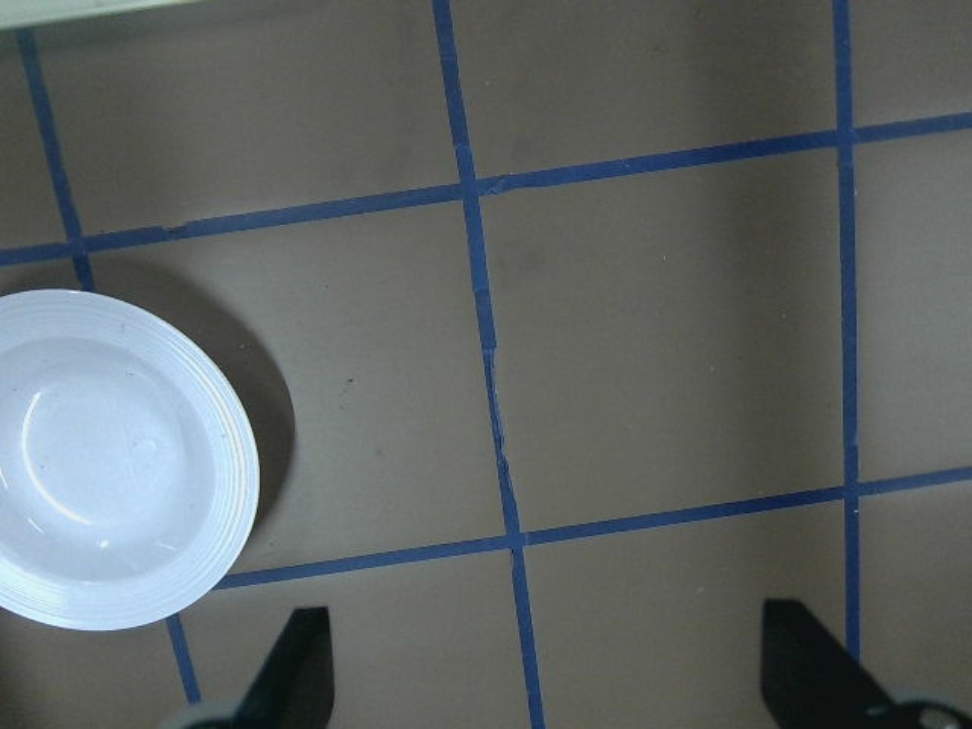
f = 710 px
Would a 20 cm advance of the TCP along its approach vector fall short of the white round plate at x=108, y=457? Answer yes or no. Yes.
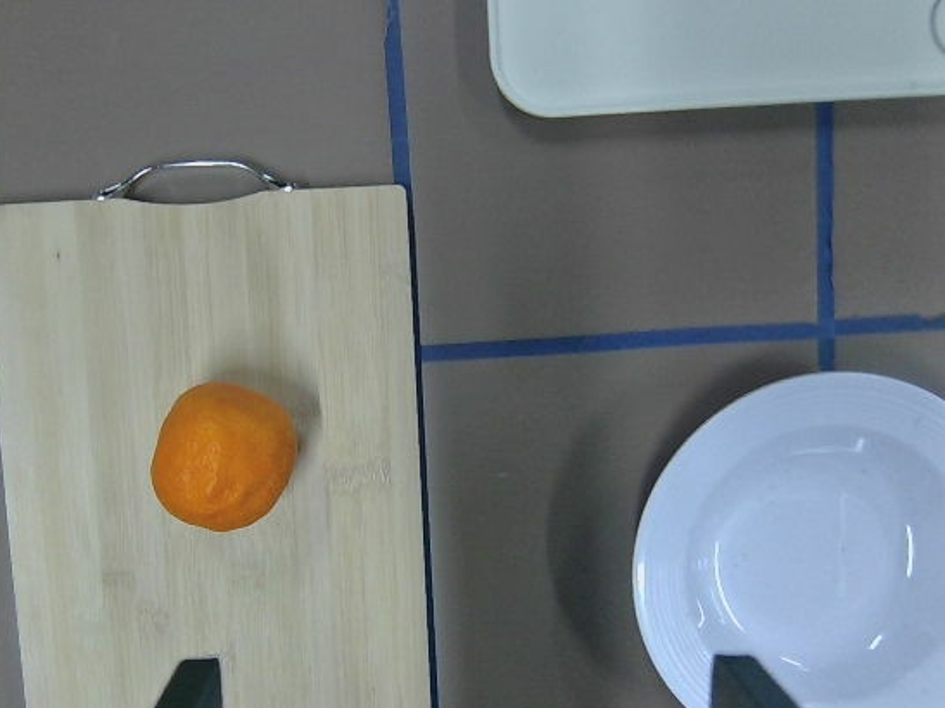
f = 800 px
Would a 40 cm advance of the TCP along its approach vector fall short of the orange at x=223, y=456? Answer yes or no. No.
